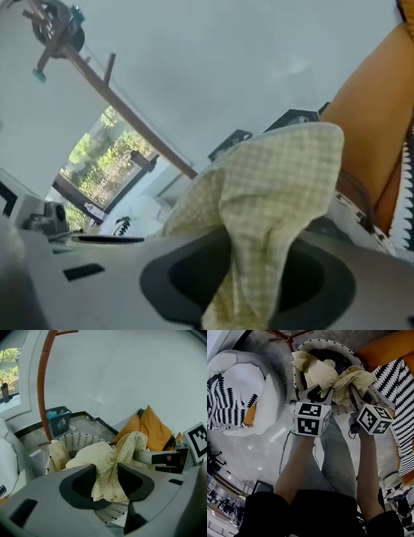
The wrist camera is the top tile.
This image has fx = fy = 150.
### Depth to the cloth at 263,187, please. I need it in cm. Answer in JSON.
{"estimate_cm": 9.4}

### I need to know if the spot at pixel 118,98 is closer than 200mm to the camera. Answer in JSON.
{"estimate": false}

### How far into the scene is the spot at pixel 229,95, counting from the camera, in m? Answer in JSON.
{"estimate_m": 0.880}

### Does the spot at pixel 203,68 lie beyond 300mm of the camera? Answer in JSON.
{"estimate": true}

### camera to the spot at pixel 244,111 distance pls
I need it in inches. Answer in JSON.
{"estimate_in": 36.9}

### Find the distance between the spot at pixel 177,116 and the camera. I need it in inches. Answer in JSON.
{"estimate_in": 34.5}

